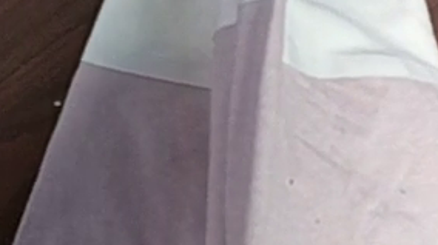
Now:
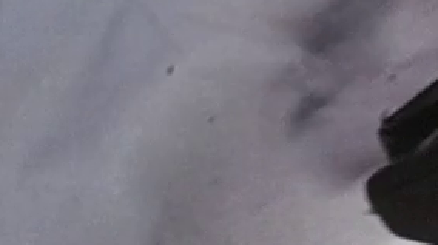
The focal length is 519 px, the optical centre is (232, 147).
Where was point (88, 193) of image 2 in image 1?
out of view
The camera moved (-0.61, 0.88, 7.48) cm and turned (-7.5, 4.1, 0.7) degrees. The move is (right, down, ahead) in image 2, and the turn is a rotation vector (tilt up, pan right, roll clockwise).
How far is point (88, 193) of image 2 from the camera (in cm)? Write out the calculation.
In image 1: out of view, so can't triangulate
Estimated depth: about 10.4 cm
